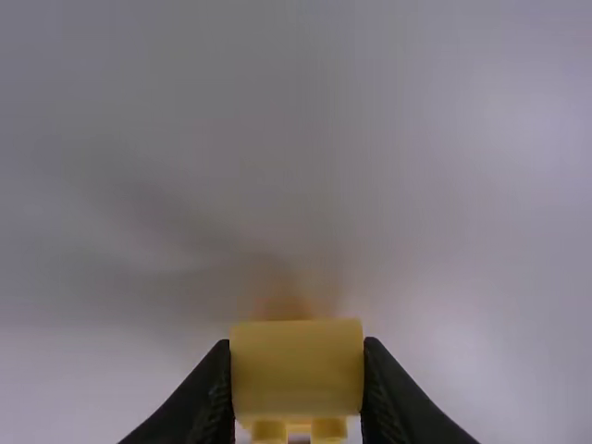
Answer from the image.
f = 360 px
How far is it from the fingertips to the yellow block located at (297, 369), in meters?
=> 0.011 m
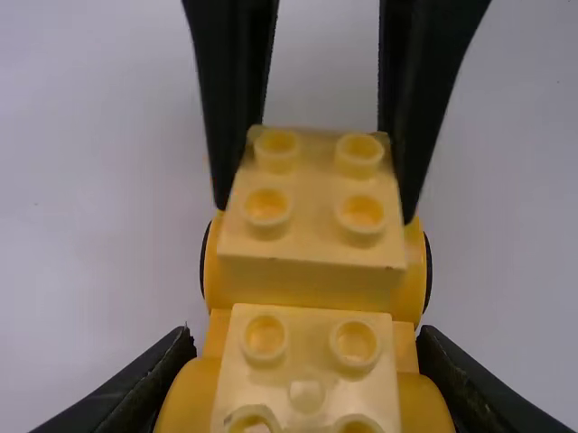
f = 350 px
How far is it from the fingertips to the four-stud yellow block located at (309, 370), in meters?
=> 0.031 m
